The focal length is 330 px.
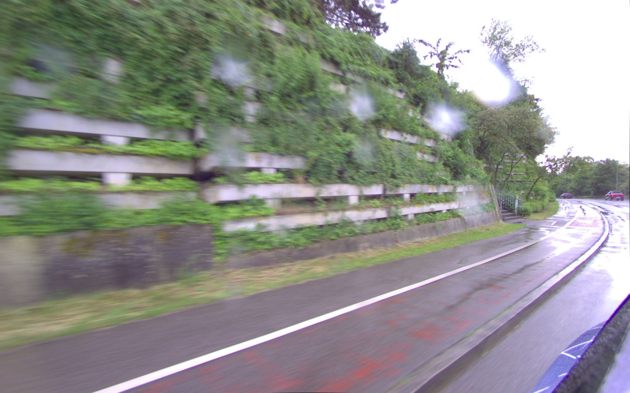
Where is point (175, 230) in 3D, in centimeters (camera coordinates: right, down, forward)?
(-200, 54, 482)

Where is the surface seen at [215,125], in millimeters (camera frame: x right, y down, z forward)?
(-1752, -1187, 5974)

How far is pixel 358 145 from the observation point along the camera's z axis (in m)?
7.69

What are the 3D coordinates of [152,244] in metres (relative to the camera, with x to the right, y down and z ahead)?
(-2.24, 0.70, 4.59)

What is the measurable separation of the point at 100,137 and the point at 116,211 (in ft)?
4.25

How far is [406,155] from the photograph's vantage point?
10.3 metres

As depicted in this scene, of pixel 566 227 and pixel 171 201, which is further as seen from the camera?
pixel 566 227

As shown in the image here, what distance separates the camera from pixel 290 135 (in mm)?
6695

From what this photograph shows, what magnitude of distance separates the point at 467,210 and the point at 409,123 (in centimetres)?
410

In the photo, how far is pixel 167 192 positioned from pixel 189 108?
162 centimetres

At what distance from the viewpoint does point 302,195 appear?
265 inches

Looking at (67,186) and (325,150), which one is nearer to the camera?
(67,186)

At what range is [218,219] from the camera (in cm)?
533

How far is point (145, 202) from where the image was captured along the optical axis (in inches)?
209

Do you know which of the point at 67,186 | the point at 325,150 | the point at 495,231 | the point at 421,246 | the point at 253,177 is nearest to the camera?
the point at 67,186

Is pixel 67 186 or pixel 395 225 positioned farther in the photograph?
pixel 395 225

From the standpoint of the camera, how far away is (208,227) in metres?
5.13

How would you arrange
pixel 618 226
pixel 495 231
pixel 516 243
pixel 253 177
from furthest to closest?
1. pixel 618 226
2. pixel 495 231
3. pixel 516 243
4. pixel 253 177

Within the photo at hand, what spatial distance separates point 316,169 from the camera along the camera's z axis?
7.01m

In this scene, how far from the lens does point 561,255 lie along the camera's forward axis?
25.0 ft

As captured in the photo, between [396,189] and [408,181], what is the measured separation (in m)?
0.95

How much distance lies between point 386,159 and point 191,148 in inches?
215

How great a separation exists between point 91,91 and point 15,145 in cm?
122
